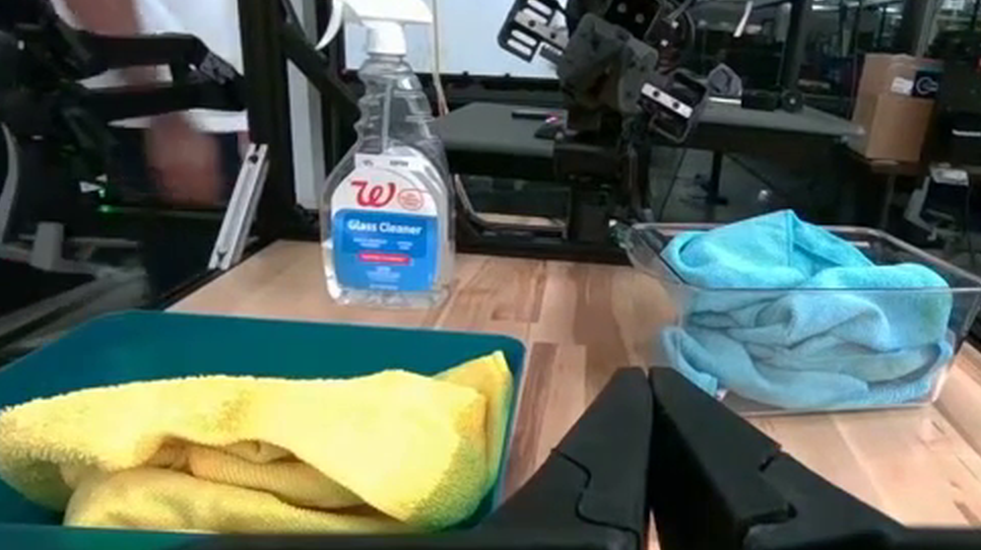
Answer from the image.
Prompt: How far does the blue cloth at <815, 325> lie from the point of view of this shot, in inches? Don't use digits.
Response: eighteen inches

Prompt: I'd like to know the width of the blue cloth at <815, 325>. (in inches) Don't use digits.
Response: eight inches

Prompt: what depth is the yellow towel at <210, 453> at
(in inches) Don't use digits.
Response: ten inches

